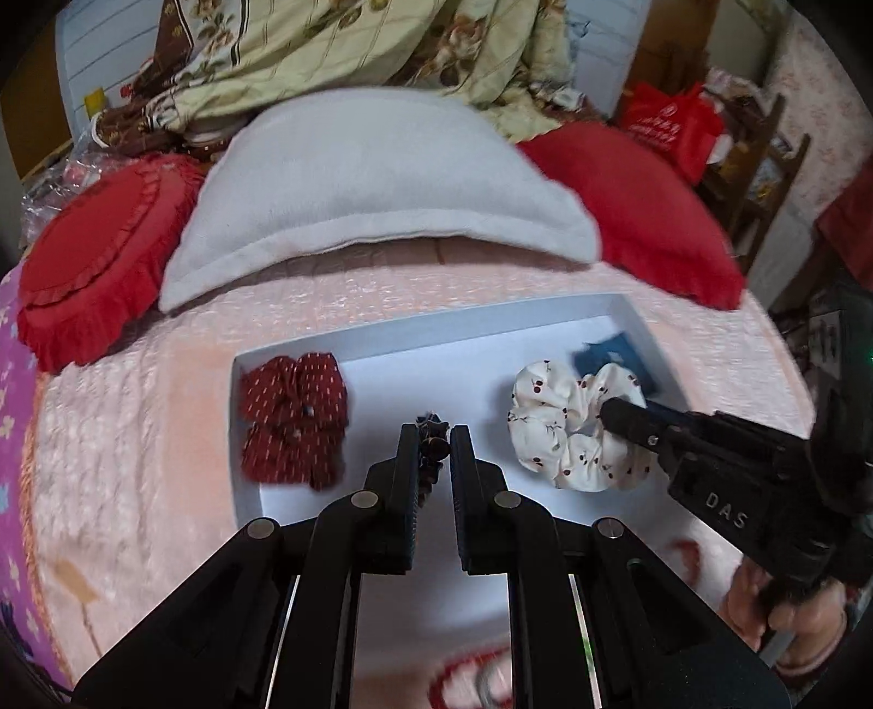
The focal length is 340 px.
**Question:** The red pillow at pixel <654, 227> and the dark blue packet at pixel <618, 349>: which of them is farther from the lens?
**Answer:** The red pillow

